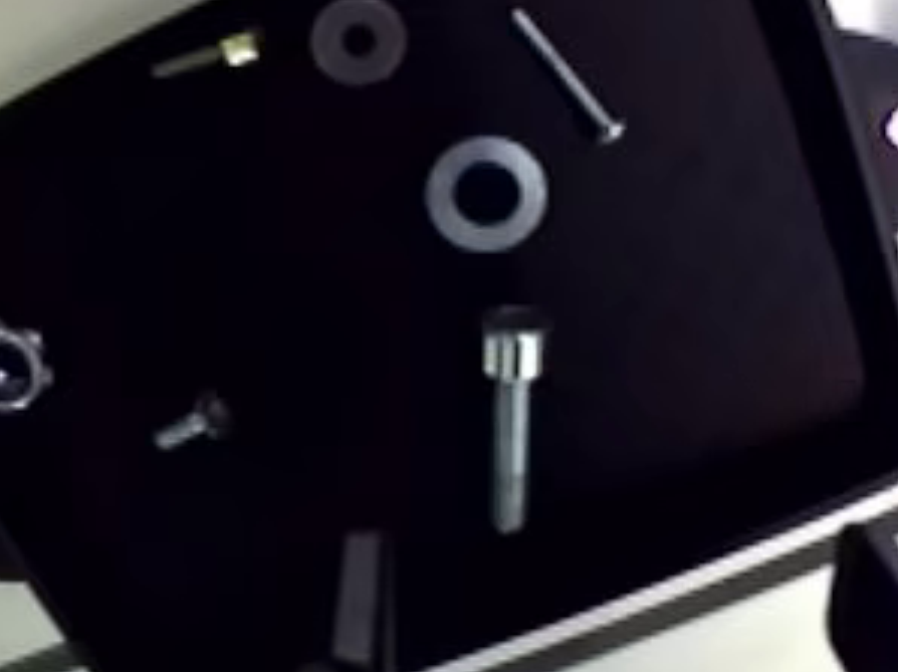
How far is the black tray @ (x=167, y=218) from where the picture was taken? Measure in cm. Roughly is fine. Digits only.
22
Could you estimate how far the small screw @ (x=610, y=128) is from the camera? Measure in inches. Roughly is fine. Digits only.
8
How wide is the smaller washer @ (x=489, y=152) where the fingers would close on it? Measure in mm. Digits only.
24
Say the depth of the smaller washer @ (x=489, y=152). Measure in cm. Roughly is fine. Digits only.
22
